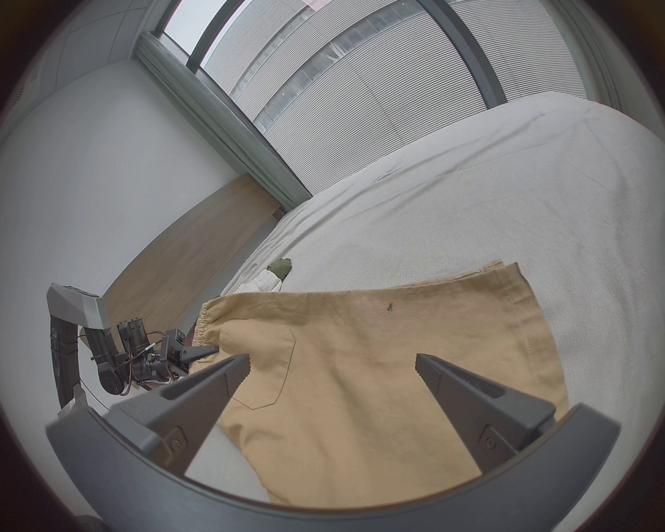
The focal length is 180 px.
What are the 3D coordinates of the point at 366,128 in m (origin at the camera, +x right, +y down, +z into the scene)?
(0.210, -0.824, 0.895)

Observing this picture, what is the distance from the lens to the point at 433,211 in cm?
27.2

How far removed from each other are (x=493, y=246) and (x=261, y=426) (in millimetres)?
325

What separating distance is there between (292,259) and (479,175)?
1.686ft

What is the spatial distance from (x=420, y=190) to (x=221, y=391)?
435 mm

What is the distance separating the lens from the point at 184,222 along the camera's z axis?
84.4cm

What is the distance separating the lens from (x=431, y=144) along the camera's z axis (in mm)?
545

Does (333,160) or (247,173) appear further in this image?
(247,173)

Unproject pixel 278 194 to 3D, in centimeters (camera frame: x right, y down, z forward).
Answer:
(-41.0, -56.2, 130.1)

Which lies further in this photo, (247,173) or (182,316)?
(247,173)

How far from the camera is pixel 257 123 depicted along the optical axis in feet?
3.429

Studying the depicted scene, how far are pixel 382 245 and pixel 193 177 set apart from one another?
136.1cm

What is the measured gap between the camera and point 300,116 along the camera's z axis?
94.6 centimetres

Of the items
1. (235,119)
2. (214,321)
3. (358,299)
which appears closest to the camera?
(358,299)

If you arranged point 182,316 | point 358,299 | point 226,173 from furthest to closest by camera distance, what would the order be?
point 226,173 → point 182,316 → point 358,299

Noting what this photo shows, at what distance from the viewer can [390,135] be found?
88.0cm

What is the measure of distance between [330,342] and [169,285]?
0.974 m

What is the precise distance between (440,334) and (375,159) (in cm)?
115.0

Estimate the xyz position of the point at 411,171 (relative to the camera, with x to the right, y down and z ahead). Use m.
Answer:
(0.230, -0.275, 0.453)

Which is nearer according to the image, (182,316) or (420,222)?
(420,222)

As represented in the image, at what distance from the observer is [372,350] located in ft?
0.540

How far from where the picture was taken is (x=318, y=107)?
878 mm

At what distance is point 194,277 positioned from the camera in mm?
822
